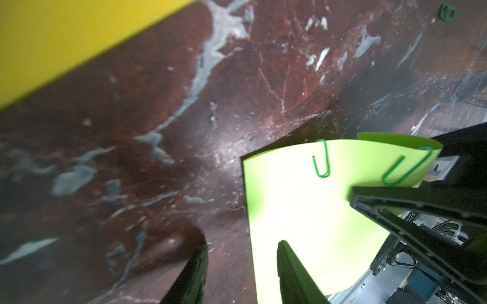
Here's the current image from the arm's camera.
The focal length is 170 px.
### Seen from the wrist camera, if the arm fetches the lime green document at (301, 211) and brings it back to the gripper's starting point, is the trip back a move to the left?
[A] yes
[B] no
[A] yes

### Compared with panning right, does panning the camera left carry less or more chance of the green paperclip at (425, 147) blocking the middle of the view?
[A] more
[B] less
[B] less

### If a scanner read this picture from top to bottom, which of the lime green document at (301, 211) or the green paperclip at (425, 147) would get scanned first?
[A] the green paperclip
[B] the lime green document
[A] the green paperclip

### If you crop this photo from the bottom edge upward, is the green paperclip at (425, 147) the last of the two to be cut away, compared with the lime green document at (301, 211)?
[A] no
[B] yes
[B] yes

